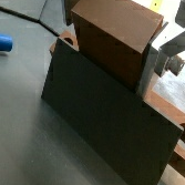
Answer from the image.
I'd like to know which is nearer the camera: the surface at (x=146, y=75) or the dark fixture at (x=100, y=133).
1: the surface at (x=146, y=75)
2: the dark fixture at (x=100, y=133)
1
Camera distance of the surface at (x=109, y=92)?
1: 13.9 cm
2: 23.7 cm
3: 8.2 cm
4: 40.3 cm
1
Quick one: depth of the surface at (x=116, y=124)?
1: 33.5 cm
2: 13.8 cm
3: 52.3 cm
4: 21.5 cm
2
Compute the depth of the surface at (x=24, y=62) in camera coordinates.
1: 22.3 cm
2: 12.3 cm
1
How far is the surface at (x=171, y=114) from where the picture was taken?
1: 16.0 cm
2: 74.1 cm
3: 159.5 cm
4: 34.4 cm
1
From the viewpoint of this shot, is the surface at (x=152, y=140) under 5.6 cm away?
1: No
2: Yes
1
How far from the surface at (x=146, y=75) is the dark fixture at (x=100, y=133)?
1: 5.5 cm
2: 3.8 cm
1
